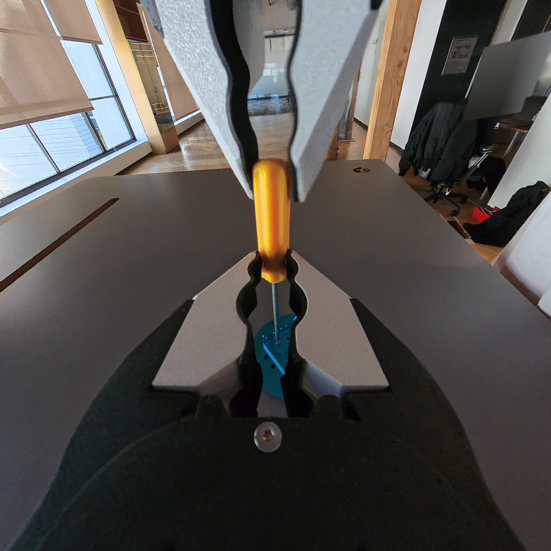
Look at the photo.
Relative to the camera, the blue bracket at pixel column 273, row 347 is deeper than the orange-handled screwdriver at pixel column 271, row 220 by 8cm.
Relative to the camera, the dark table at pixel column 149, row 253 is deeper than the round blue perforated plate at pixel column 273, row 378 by 15cm.
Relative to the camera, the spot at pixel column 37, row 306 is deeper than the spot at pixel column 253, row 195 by 15cm.
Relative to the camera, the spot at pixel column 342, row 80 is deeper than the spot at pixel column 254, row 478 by 3cm.
